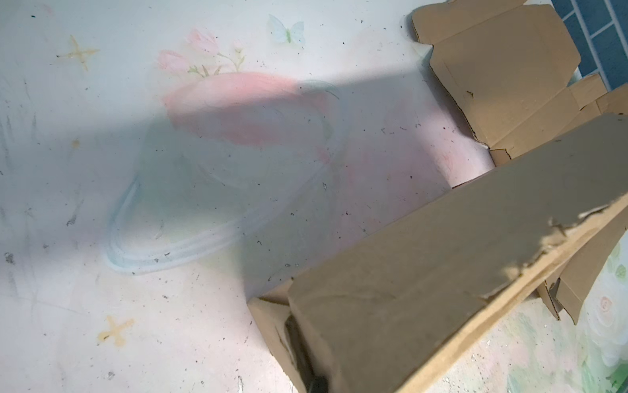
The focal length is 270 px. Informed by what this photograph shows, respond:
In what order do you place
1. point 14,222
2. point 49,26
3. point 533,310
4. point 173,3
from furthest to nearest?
point 533,310 → point 173,3 → point 49,26 → point 14,222

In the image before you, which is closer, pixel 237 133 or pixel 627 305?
pixel 237 133

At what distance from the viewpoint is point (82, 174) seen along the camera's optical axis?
23.0 centimetres

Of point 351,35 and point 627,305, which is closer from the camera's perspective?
point 351,35

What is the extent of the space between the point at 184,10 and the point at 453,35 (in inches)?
14.42

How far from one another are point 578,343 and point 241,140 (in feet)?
1.781

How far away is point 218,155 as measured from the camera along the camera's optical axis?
0.880 feet

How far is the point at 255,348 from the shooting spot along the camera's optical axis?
0.754 ft

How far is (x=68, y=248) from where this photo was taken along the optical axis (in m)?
0.212

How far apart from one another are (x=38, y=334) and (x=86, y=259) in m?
0.056

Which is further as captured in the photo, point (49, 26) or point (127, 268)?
point (49, 26)

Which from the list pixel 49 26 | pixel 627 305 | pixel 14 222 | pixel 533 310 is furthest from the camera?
pixel 627 305

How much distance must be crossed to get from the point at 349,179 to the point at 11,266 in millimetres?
288

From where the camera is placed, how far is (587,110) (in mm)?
517

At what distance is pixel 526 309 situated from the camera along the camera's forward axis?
0.344m

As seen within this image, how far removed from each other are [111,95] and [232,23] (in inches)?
5.46

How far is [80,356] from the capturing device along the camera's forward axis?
0.194 meters

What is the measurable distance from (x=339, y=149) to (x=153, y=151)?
182mm

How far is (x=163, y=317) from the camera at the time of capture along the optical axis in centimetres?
21.6

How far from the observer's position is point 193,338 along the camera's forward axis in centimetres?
21.8

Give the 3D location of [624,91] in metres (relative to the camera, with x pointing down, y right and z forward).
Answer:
(-0.184, 0.592, 0.515)

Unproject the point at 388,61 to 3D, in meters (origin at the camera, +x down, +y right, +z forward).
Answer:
(-0.161, 0.099, 0.373)

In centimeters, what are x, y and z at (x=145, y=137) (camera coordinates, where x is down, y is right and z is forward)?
(-4.6, -14.9, 25.3)
